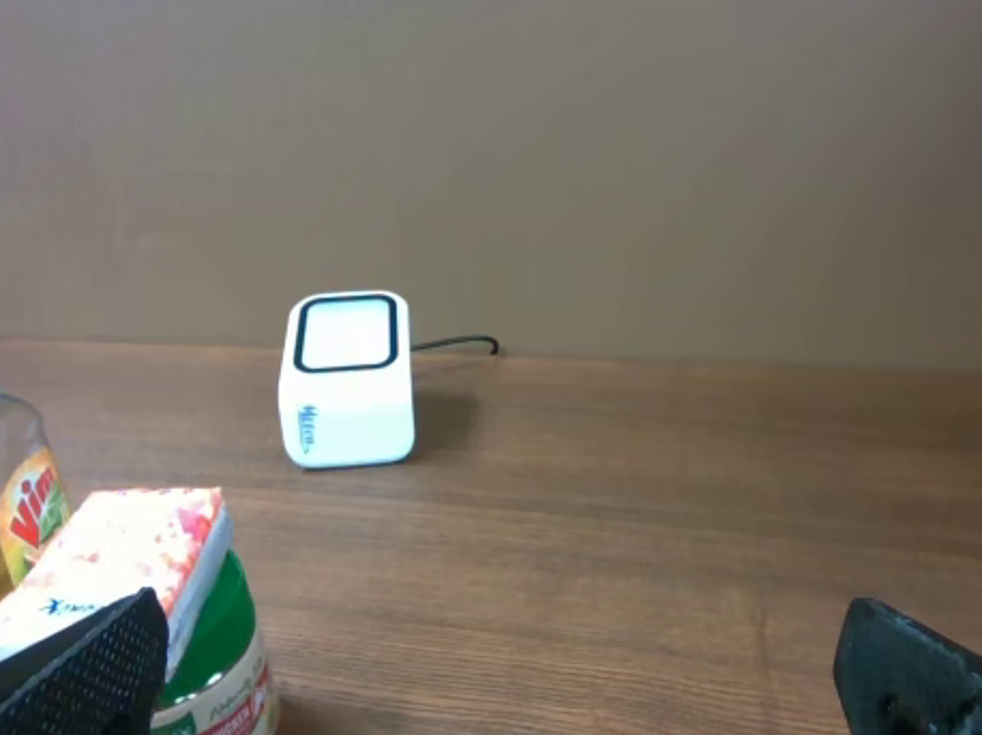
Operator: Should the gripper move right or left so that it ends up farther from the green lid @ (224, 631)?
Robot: right
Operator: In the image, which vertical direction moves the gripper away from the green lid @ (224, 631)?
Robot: up
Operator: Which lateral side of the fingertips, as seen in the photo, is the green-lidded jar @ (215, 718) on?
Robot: left
